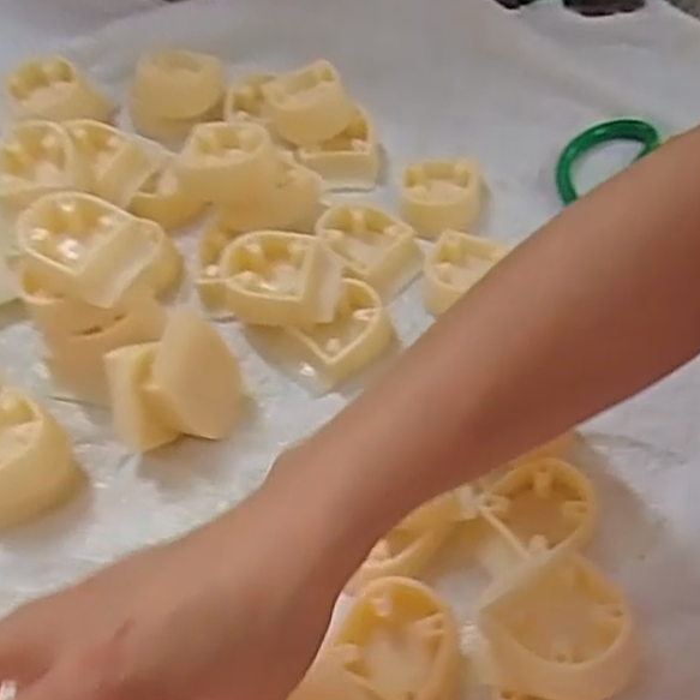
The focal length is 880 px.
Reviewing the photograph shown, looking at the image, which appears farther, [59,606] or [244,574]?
[59,606]

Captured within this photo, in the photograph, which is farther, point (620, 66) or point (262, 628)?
point (620, 66)

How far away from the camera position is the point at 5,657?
0.271 metres

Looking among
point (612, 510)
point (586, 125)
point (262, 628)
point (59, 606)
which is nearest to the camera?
point (262, 628)

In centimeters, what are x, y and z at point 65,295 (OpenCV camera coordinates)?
(-13.7, -2.3, 45.2)

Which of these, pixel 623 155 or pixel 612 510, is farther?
pixel 623 155

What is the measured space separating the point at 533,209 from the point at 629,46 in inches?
6.42

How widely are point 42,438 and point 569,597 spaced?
10.09 inches

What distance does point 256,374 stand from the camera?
48.4 cm

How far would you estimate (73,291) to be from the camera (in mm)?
444

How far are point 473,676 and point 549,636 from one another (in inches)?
1.86

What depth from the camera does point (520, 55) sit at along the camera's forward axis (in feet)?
2.020

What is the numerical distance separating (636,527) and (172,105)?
0.405 meters

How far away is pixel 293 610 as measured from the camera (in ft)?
0.822

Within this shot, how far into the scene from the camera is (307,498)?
0.261 meters

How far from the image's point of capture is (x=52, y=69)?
0.613 m

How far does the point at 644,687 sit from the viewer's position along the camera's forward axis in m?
0.340

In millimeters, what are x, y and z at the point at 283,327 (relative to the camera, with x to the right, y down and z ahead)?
(-34, -10, 484)

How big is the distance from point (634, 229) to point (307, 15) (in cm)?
41.6

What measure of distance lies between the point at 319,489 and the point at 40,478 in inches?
8.54

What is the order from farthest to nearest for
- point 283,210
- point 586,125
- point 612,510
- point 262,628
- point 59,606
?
point 586,125, point 283,210, point 612,510, point 59,606, point 262,628

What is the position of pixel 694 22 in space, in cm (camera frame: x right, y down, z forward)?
(23.9, -22.2, 62.3)

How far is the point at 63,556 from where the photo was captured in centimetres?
41.7
